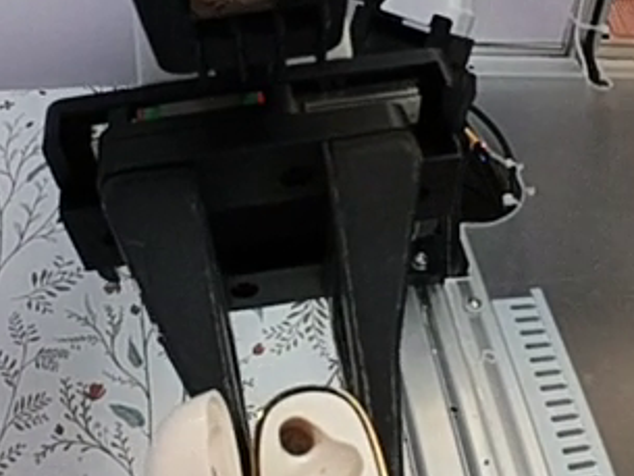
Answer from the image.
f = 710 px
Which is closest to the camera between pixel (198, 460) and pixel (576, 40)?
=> pixel (198, 460)
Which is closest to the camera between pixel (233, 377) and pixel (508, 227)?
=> pixel (233, 377)
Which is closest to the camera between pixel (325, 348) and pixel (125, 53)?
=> pixel (325, 348)
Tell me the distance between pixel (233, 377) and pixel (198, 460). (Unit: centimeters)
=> 3.0
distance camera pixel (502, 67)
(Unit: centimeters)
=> 68.2
